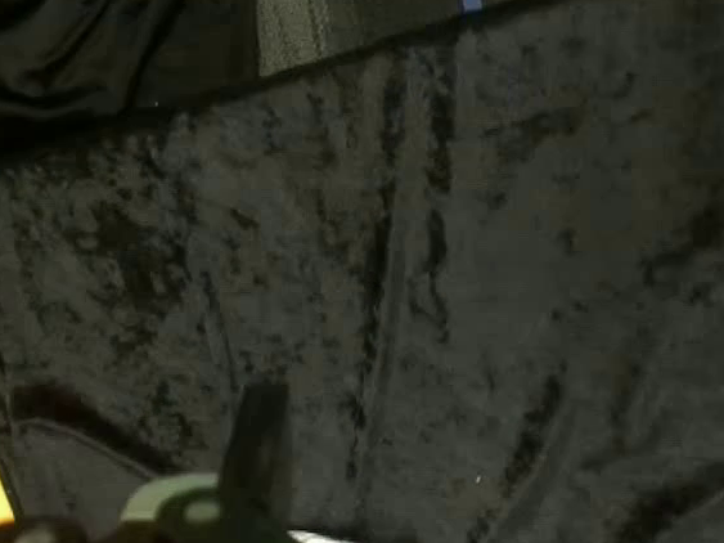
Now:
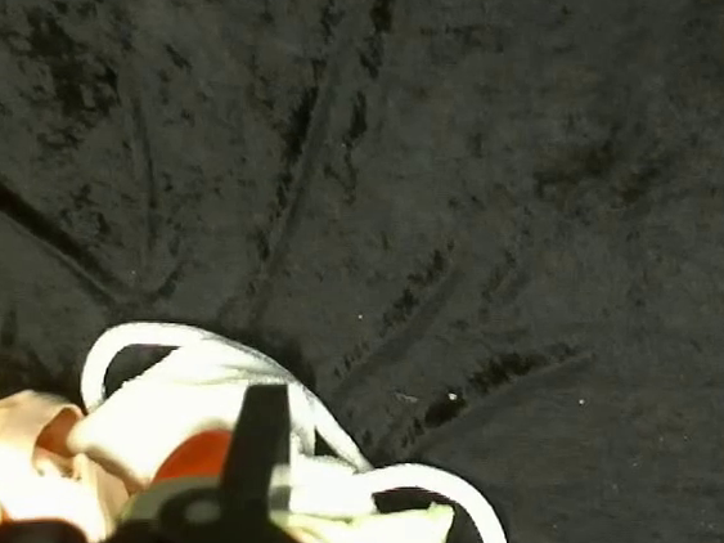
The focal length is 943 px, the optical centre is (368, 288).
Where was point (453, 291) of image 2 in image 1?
[578, 422]
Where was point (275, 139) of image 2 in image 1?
[354, 286]
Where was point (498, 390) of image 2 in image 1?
[658, 541]
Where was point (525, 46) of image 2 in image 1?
[596, 124]
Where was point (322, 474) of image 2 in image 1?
out of view
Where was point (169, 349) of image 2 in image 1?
out of view
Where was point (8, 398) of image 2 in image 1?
out of view
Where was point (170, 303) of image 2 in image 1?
hidden
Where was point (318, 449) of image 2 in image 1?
out of view
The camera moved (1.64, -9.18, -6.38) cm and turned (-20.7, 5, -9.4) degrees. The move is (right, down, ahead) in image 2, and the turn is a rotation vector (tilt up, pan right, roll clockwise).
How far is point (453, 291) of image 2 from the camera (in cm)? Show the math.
Same point in image 1: (578, 422)
Lens distortion: small
Corrected for the turn = (578, 422) rotated by (20.7, -5, 9.4) degrees = (498, 105)
Shift in y = 105 − 291 = -186 px
Pixels from centre = 105 − 288 = -183 px
Depth = (focal length × move down − pixels from centre × move ahead) ÷ shift = (943 × (-9.18) − (-183) × (-6.38)) ÷ (-186) = (-8656.74 − 1167.54) ÷ (-186) = -9824.28 ÷ (-186) = 52.8 cm
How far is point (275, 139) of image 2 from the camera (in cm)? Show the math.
Same point in image 1: (354, 286)
Lens distortion: small
Corrected for the turn = (354, 286) rotated by (20.7, -5, 9.4) degrees = (297, -80)
Shift in y = -80 − 139 = -219 px
Pixels from centre = -80 − 288 = -368 px
Depth = (focal length × move down − pixels from centre × move ahead) ÷ shift = (943 × (-9.18) − (-368) × (-6.38)) ÷ (-219) = (-8656.74 − 2347.84) ÷ (-219) = -11004.58 ÷ (-219) = 50.2 cm
